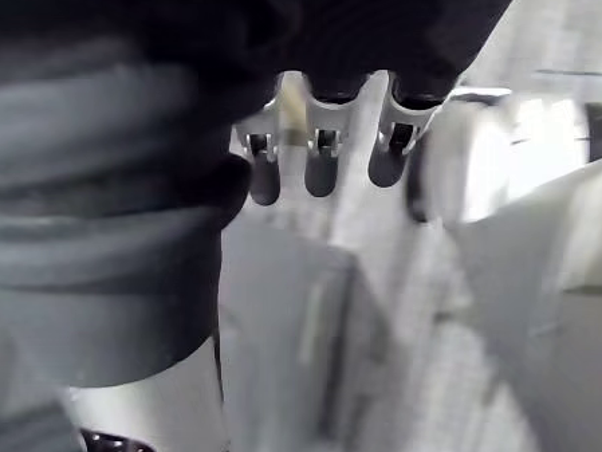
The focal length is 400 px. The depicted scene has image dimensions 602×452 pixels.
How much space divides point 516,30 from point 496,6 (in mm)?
536

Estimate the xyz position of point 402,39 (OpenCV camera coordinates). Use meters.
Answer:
(0.020, -0.037, 0.083)

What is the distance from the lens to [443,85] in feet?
0.359

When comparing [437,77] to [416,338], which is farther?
[416,338]

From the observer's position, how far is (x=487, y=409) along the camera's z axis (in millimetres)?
507

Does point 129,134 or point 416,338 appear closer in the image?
point 129,134

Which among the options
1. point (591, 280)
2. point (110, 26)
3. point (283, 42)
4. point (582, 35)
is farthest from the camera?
point (582, 35)

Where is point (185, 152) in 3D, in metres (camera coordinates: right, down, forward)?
(-0.015, -0.009, 0.052)

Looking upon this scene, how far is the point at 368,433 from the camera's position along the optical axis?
0.559 m

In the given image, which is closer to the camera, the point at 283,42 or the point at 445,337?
the point at 283,42

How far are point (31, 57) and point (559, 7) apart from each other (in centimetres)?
62.6

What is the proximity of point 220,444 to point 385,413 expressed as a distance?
0.543 metres

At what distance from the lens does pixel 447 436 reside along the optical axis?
1.714ft

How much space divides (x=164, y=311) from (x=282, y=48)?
42 millimetres

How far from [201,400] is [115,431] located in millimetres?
13

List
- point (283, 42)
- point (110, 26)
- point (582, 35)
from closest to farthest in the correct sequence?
point (110, 26) < point (283, 42) < point (582, 35)

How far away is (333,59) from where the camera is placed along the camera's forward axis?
0.275ft

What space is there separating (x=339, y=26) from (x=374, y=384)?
55.8cm

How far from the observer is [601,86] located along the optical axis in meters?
0.483

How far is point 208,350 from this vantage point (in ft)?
0.226

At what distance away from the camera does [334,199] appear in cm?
59.6

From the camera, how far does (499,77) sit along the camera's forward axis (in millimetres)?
522

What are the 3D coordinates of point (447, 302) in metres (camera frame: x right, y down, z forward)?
(0.193, 0.102, 0.532)
